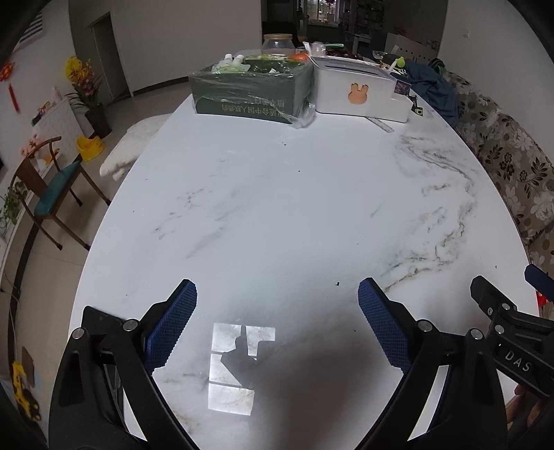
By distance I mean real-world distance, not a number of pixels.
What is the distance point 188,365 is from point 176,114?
0.500m

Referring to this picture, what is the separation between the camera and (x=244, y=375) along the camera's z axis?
0.496 feet

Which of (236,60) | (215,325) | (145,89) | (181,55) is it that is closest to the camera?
(215,325)

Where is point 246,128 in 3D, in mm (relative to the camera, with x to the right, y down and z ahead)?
(-59, -176, 358)

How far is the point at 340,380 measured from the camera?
0.482 ft

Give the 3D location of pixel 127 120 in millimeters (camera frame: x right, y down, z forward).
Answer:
(-1939, -1346, 1989)

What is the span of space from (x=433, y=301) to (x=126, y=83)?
456.4cm

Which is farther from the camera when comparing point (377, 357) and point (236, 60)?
point (236, 60)

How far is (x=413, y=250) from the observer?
0.716ft

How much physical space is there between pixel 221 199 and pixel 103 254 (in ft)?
0.607

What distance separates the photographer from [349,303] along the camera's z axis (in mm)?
189

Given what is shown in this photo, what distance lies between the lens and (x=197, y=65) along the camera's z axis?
242.0cm

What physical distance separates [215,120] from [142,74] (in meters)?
3.644

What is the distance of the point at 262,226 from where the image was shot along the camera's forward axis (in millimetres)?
239

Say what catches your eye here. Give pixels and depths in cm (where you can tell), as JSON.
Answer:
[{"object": "chair", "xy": [44, 194]}, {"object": "white marble table", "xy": [277, 207], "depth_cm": 25.3}, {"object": "green box", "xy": [249, 89], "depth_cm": 32.6}, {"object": "glass jar", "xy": [277, 43]}]

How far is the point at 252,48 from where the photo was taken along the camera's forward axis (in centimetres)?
230.6

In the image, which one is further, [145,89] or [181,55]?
[145,89]

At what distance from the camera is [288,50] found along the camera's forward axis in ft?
1.649
